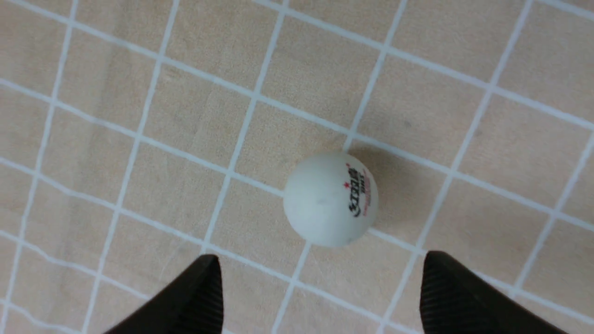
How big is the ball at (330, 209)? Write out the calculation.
Physical span ≈ 3.8 cm
Edges: (330, 152), (330, 247)
Span in the image = 247 - 152 = 95 px
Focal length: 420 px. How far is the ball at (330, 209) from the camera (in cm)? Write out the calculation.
Distance from the camera = focal length × physical span / span in the image = 420 × 3.8 / 95 = 16.8 cm
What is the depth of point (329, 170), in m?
0.163
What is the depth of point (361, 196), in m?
0.163
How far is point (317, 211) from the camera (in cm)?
16.1
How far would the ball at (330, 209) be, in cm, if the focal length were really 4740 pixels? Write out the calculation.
Distance from the camera = focal length × physical span / span in the image = 4740 × 3.8 / 95 = 189.6 cm
